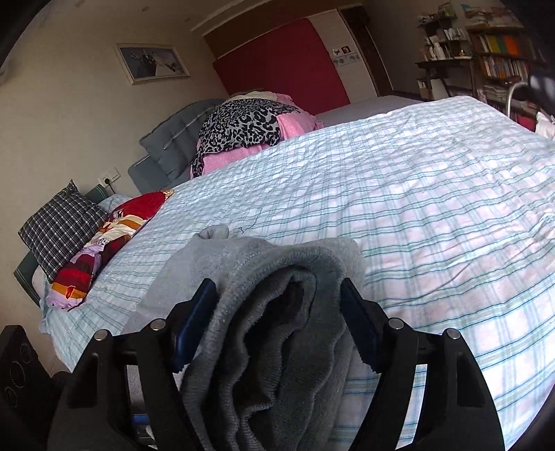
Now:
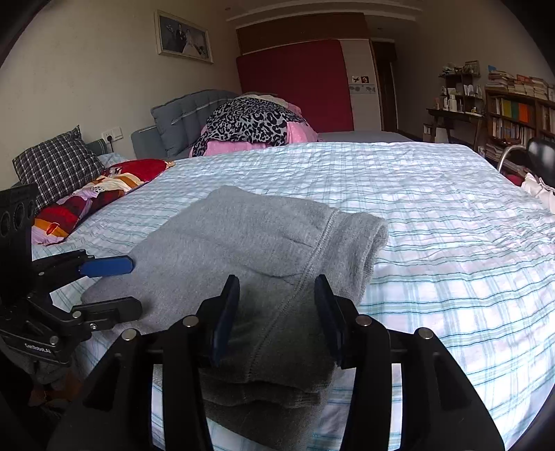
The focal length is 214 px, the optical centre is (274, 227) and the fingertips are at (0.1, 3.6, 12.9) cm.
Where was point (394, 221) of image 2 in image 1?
[407, 226]
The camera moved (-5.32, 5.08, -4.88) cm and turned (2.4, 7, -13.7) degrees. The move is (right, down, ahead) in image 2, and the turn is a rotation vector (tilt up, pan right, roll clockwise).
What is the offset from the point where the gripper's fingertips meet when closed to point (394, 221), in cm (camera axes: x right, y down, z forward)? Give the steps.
In image 1: (407, 226)
Lens distortion: too large to triangulate
Estimated depth ≈ 28.1 cm
Right of the camera ≈ 17.6 cm
Down from the camera ≈ -0.9 cm
From the fingertips = (right, down, depth) - fingertips = (17.6, -0.9, 28.1) - (0.1, 3.6, 12.9) = (17.5, -4.5, 15.2) cm
Between the fingers? no
